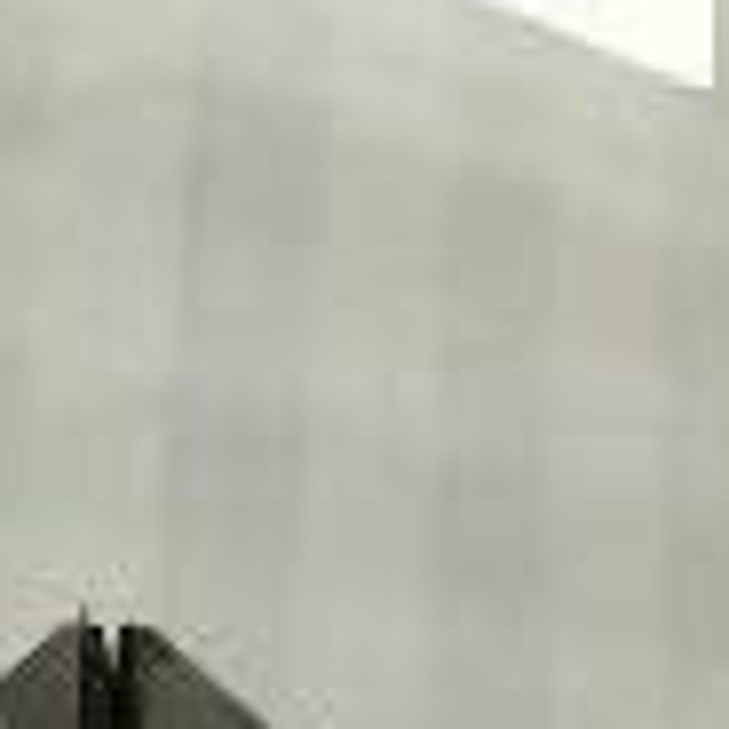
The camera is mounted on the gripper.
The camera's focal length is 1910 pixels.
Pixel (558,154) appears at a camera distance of 0.518 m.
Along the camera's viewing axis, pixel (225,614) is 0.427 m out.
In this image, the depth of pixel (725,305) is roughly 0.544 m.
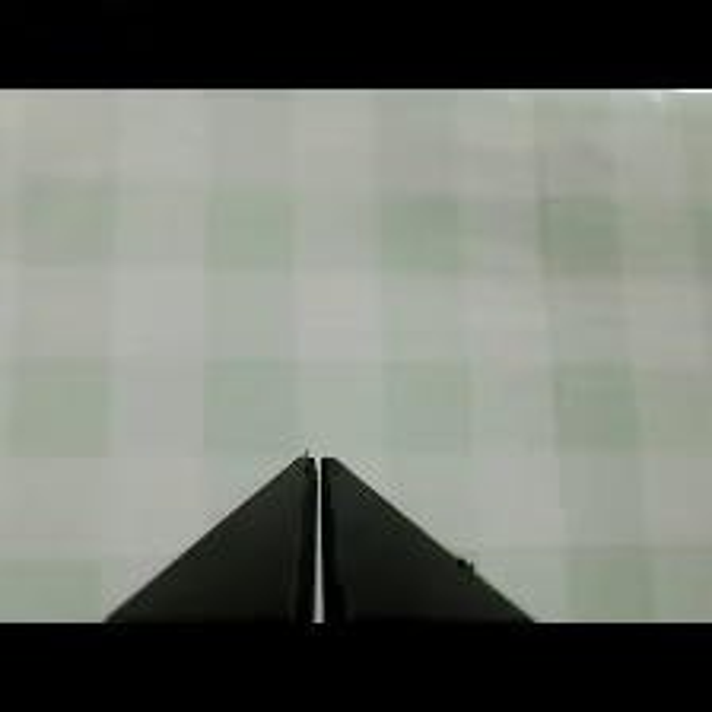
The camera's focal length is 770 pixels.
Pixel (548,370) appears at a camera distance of 0.342 m.
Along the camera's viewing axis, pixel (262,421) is 0.320 m out.
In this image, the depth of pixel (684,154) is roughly 0.370 m.
